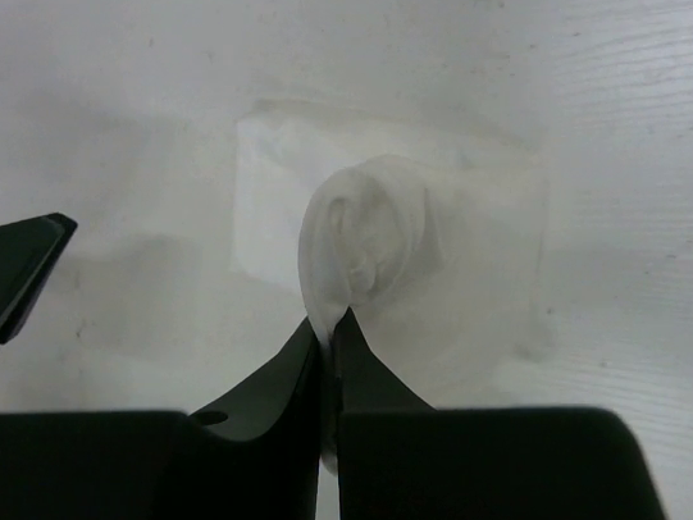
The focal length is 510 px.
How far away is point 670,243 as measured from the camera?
0.710 ft

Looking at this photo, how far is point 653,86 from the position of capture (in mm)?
210

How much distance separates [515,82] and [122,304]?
1.070 feet

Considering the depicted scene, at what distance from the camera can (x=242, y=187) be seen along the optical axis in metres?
0.321

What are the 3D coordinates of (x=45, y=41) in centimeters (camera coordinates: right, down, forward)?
(-23.8, -17.3, 39.2)

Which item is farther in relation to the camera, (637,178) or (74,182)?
(74,182)

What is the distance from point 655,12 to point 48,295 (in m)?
0.480

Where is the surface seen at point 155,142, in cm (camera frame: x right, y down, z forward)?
(-13.4, -8.2, 35.2)

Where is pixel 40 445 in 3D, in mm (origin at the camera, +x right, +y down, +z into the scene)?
(-20, 12, 33)

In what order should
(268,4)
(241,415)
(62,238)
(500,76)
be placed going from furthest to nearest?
1. (268,4)
2. (62,238)
3. (500,76)
4. (241,415)

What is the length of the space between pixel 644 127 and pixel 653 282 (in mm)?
68

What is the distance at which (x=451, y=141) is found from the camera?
254mm

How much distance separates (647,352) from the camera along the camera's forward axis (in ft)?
0.746

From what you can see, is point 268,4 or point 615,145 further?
point 268,4

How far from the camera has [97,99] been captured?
0.374 metres

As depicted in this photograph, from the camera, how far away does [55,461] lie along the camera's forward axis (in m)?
0.032

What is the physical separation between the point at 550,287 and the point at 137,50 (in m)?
0.309

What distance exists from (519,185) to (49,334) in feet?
1.391

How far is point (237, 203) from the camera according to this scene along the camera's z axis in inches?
12.81

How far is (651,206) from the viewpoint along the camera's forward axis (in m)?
0.218

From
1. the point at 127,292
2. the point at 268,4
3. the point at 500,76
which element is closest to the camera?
the point at 500,76

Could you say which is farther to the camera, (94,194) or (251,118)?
(94,194)

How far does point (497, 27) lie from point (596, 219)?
10.1cm
